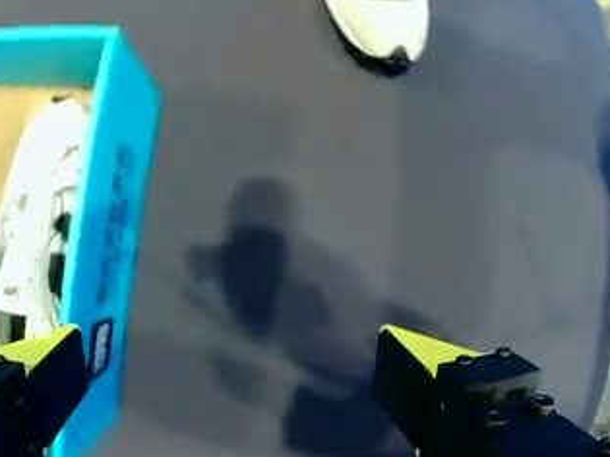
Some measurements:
Checking: how far is the spot at pixel (130, 244) from my camera right now? Roughly is fine.
37 centimeters.

Give the 3D distance separating the spot at pixel (239, 225) and the spot at pixel (438, 213). Roughly is fine.
21 centimeters.

The spot at pixel (225, 279) is less than 60 centimeters from camera, true? Reply YES or NO.
YES.

